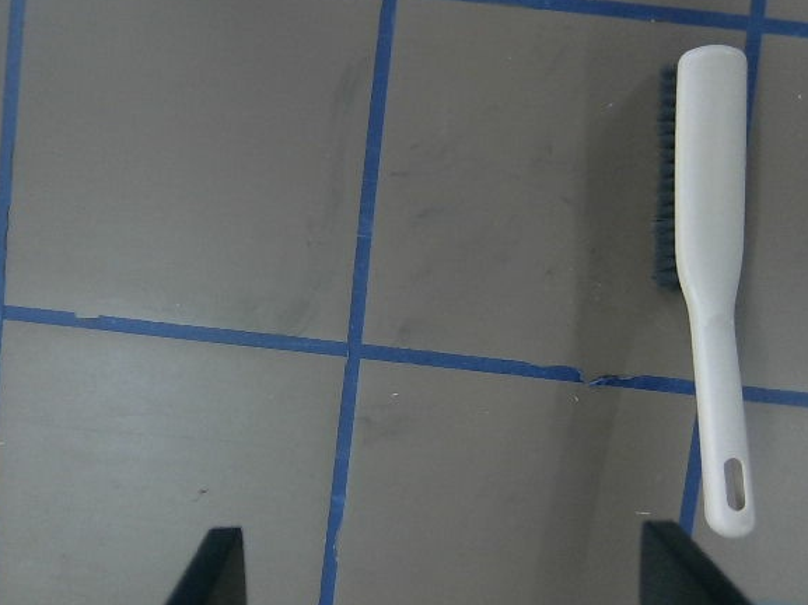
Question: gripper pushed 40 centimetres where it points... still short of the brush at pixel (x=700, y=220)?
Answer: No

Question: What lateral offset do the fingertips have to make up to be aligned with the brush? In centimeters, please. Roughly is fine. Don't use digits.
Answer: Right: seventeen centimetres

